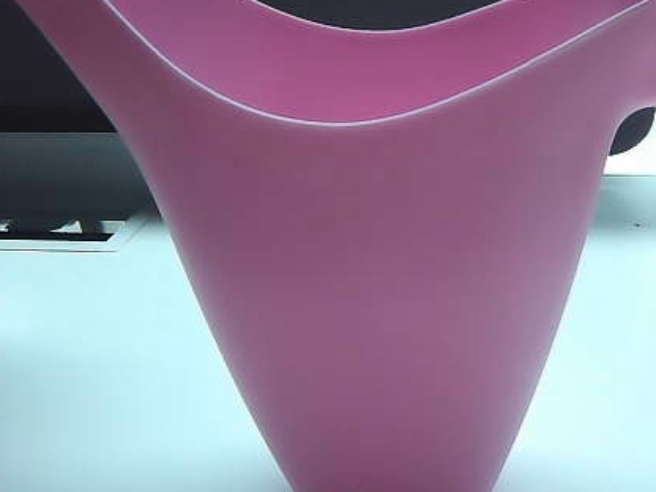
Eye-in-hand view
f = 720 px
The camera's distance to the surface at [48, 372] comes out to 413mm.
The camera's distance to the surface at [415, 93] comes out to 274mm.
The camera's distance to the surface at [625, 287] comes out to 439mm.
The camera's distance to the surface at [450, 450] comes out to 243mm.
The camera's distance to the surface at [451, 260] comes out to 199mm.
The camera's distance to the surface at [565, 464] comes out to 312mm.
The surface at [137, 194] appears at a camera distance of 641mm.
